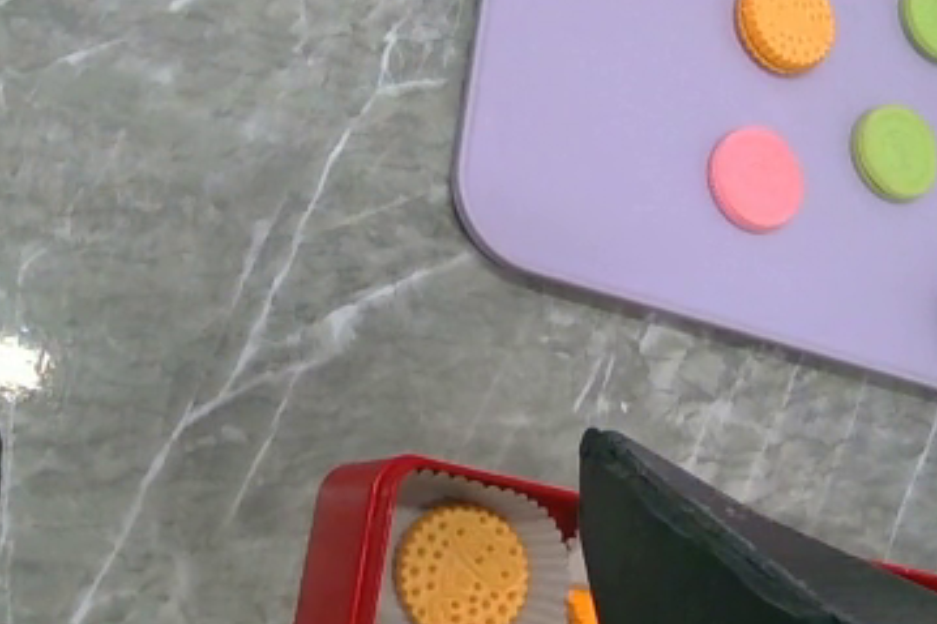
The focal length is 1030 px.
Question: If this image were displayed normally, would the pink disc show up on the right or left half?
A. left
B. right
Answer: B

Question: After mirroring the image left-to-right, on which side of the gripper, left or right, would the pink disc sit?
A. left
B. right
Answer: A

